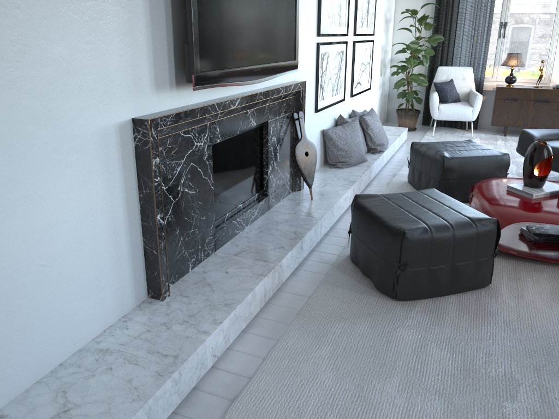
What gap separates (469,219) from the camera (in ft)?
7.71

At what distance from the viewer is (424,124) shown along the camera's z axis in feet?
22.2

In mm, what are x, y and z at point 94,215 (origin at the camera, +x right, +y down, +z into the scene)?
(-652, 91, 1706)

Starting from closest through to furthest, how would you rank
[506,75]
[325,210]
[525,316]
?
[525,316] < [325,210] < [506,75]

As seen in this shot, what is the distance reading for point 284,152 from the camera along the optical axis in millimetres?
3185

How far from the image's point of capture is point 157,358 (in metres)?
1.67

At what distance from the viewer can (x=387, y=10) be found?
620 centimetres

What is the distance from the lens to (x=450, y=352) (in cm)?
195

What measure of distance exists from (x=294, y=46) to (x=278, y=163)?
73 centimetres

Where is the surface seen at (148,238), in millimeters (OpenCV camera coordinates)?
(-530, 197, 1959)

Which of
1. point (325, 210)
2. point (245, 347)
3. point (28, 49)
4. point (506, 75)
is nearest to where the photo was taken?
point (28, 49)

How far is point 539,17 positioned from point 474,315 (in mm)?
5185

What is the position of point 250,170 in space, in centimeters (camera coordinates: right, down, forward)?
(-17, -12, 285)

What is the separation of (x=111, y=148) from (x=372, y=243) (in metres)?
1.34

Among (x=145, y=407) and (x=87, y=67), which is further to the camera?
(x=87, y=67)

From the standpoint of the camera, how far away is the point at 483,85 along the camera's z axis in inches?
250

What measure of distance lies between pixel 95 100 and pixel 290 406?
48.8 inches

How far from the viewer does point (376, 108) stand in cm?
588

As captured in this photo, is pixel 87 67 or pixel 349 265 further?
pixel 349 265

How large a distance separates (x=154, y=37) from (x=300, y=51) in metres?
1.61

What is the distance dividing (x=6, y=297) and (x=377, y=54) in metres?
4.90

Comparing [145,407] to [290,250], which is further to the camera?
[290,250]

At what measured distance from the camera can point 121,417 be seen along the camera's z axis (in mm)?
1415
